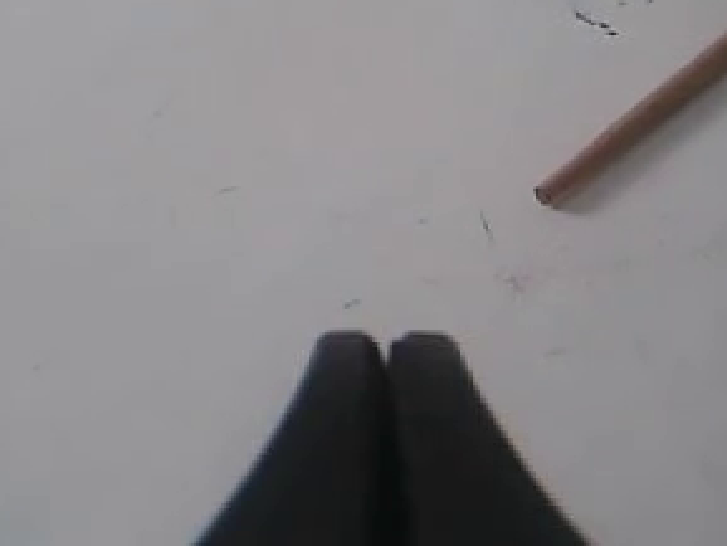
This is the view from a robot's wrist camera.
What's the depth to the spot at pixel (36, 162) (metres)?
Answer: Roughly 0.323 m.
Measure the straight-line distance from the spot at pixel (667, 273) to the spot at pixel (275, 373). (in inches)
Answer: Close to 3.5 in.
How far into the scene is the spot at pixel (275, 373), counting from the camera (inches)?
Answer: About 10.7 in.
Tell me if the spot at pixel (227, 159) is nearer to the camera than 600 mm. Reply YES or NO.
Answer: YES
